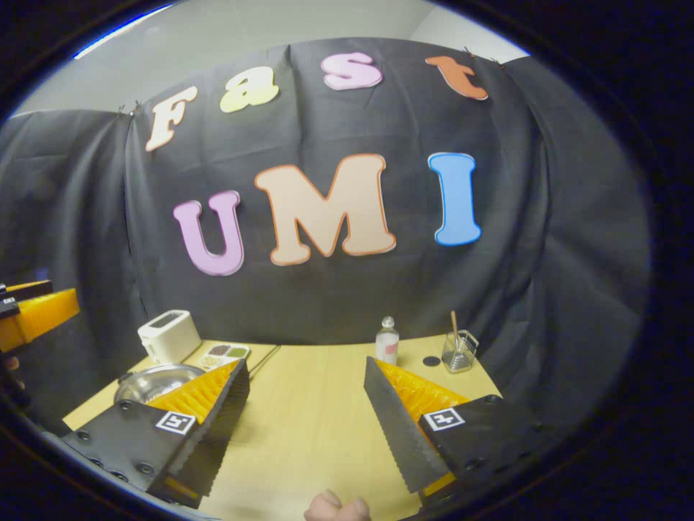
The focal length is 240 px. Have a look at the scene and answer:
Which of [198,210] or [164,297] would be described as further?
[164,297]

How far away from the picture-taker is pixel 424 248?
660 millimetres

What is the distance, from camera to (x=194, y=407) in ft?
0.222

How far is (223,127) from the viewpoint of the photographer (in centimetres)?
56.1

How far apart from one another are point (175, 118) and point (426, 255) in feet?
3.388

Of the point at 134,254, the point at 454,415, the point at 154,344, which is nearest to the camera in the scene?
the point at 454,415

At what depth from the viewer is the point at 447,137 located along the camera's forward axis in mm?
571

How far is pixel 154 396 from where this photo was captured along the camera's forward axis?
33.2 centimetres

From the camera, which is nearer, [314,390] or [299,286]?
[314,390]

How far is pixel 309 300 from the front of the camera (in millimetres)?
703

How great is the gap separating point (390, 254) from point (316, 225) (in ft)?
0.756

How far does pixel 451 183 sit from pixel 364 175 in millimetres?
265

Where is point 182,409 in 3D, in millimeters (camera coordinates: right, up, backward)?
(-70, -78, -63)

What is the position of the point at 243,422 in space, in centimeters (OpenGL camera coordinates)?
(-22.5, -44.5, -38.3)

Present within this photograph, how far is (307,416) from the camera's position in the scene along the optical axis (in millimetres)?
428

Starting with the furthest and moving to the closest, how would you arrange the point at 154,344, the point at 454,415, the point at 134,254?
1. the point at 134,254
2. the point at 154,344
3. the point at 454,415

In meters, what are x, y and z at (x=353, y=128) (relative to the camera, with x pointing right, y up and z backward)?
(0.038, 0.431, -0.572)

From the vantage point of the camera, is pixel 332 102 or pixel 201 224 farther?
pixel 201 224

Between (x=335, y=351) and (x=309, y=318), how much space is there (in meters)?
0.157

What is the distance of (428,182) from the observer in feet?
2.002

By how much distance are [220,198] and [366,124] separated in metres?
0.513

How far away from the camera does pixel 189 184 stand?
597 mm

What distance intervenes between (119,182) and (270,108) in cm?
74.8
